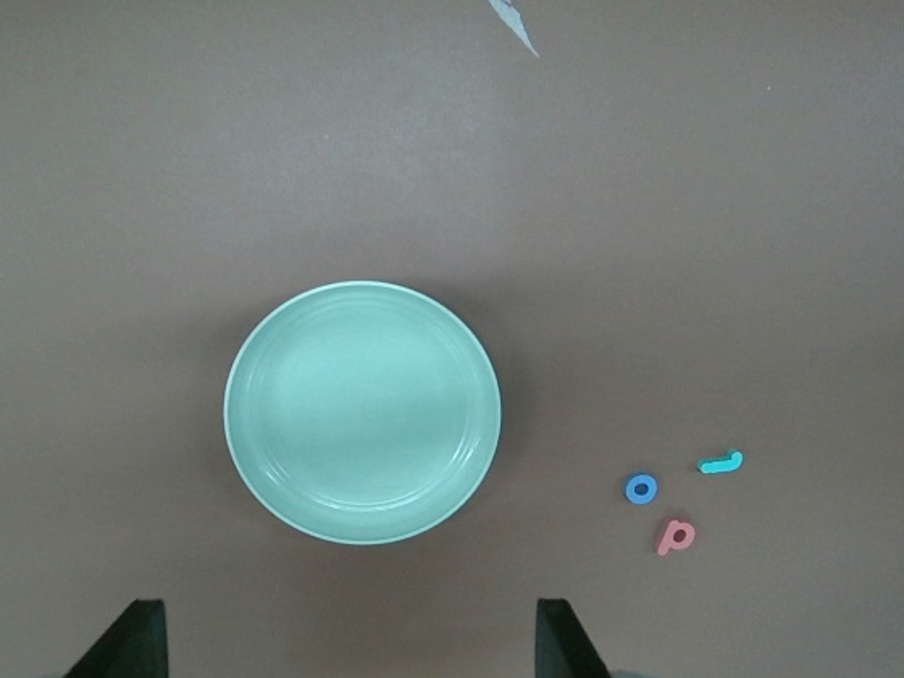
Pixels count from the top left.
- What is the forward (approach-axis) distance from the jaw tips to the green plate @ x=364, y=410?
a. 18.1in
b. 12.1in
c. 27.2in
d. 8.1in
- b. 12.1in
